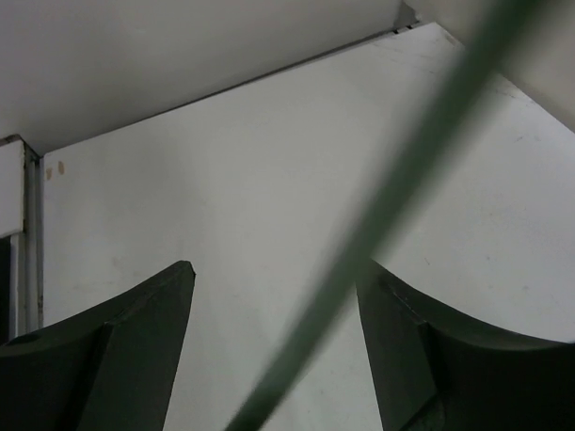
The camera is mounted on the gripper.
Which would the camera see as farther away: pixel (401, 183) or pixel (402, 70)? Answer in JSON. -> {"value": "pixel (402, 70)"}
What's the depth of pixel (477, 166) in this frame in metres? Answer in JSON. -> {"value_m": 0.466}
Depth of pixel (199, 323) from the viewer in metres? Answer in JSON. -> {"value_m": 0.393}
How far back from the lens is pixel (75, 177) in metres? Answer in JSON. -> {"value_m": 0.536}
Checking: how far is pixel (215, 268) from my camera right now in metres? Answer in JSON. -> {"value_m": 0.427}
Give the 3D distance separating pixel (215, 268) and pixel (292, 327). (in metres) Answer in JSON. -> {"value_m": 0.113}
